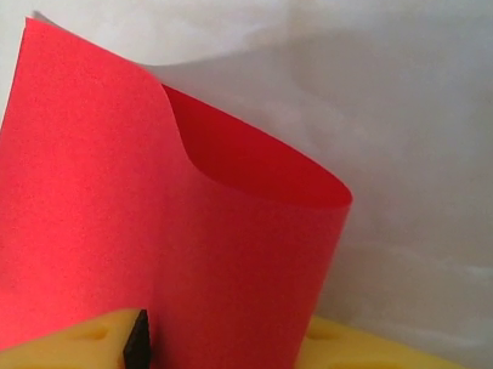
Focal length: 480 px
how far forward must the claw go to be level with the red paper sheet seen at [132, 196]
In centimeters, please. 1.9 centimeters.
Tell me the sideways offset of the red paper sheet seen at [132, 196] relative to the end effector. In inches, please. Left: 0.6 inches.
